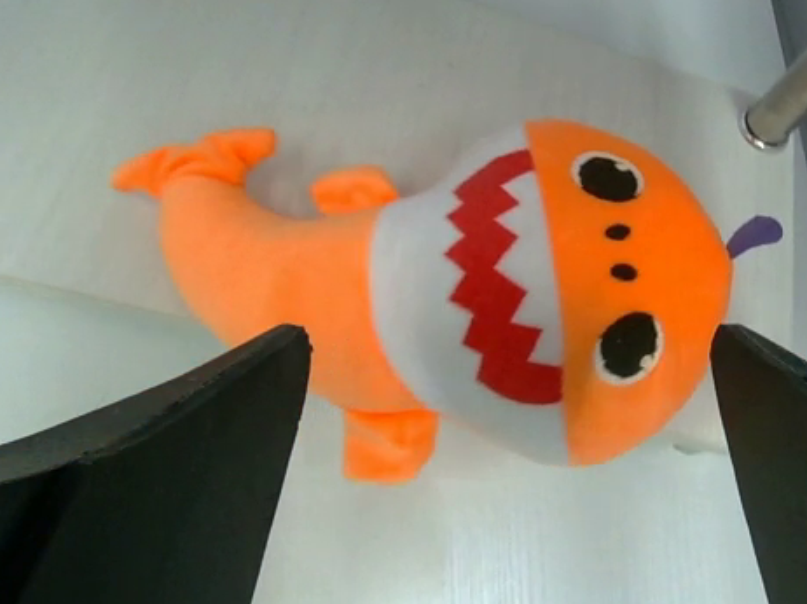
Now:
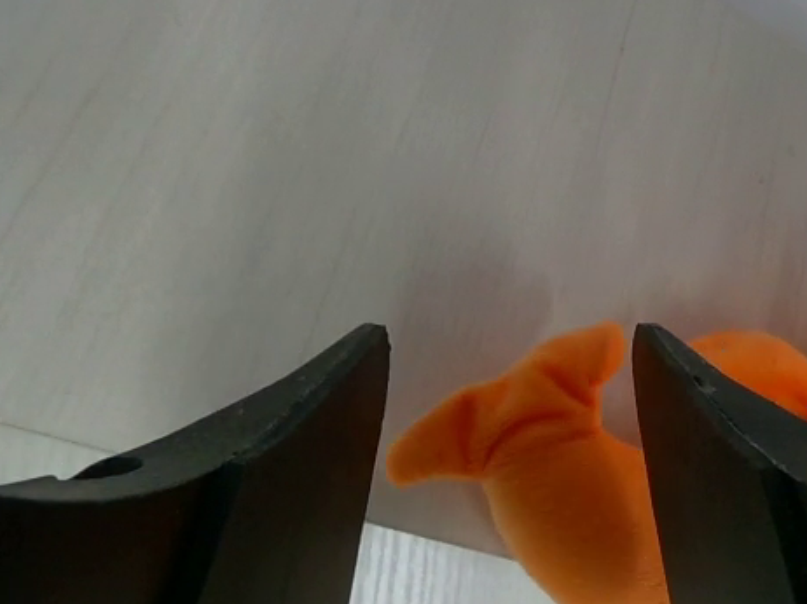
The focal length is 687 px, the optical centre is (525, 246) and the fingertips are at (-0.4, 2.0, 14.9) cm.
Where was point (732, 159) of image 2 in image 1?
[395, 72]
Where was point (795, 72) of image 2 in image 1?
[458, 15]
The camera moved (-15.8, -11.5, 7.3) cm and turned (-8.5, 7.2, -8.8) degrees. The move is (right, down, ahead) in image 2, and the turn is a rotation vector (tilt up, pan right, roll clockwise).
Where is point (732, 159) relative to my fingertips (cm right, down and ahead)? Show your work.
In image 1: (395, 72)
Lens distortion: small
Without the rotation = (395, 72) rotated by (8.5, -7.2, 8.8) degrees = (333, -76)
Disparity in x = 333 - 732 = -399 px
Pixels from centre = 333 - 525 = -192 px
Depth = (focal length * move right - pixels from centre * move ahead) / disparity = (687 * (-15.8) - (-192) * 7.3) / (-399) = (-10854.6 - (-1401.6)) / (-399) = -9453 / (-399) = 23.7 cm
Right of the camera = (x - centre x) * depth / focal length = (732 - 525) * 23.7 / 687 = 7.1 cm
Down from the camera = (y - centre y) * depth / focal length = (159 - 246) * 23.7 / 687 = -3.0 cm
Offset = (right, down, depth) - fingertips = (7.1, -3.0, 23.7) - (-0.4, 2.0, 14.9) = (7.5, -5.0, 8.8) cm
Between the fingers? no
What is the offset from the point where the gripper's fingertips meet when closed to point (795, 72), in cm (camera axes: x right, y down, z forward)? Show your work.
In image 1: (458, 15)
Lens distortion: small
Without the rotation = (458, 15) rotated by (8.5, -7.2, 8.8) degrees = (410, -126)
Disparity in x = 410 - 795 = -385 px
Pixels from centre = 410 - 525 = -115 px
Depth = (focal length * move right - pixels from centre * move ahead) / disparity = (687 * (-15.8) - (-115) * 7.3) / (-385) = (-10854.6 - (-839.5)) / (-385) = -10015.1 / (-385) = 26.0 cm
Right of the camera = (x - centre x) * depth / focal length = (795 - 525) * 26.0 / 687 = 10.2 cm
Down from the camera = (y - centre y) * depth / focal length = (72 - 246) * 26.0 / 687 = -6.6 cm
Offset = (right, down, depth) - fingertips = (10.2, -6.6, 26.0) - (-0.4, 2.0, 14.9) = (10.6, -8.6, 11.1) cm
Between the fingers? no
